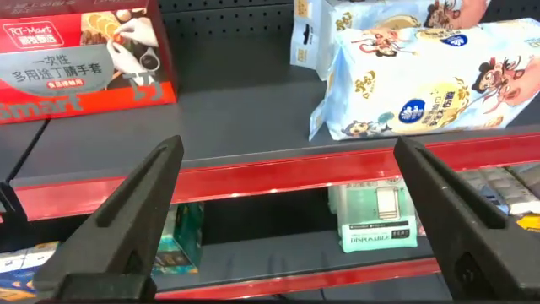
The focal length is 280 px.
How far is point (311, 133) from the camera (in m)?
0.306
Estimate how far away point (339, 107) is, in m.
0.279
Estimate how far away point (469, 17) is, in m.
0.353
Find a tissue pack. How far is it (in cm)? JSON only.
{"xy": [423, 80], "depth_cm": 24.9}
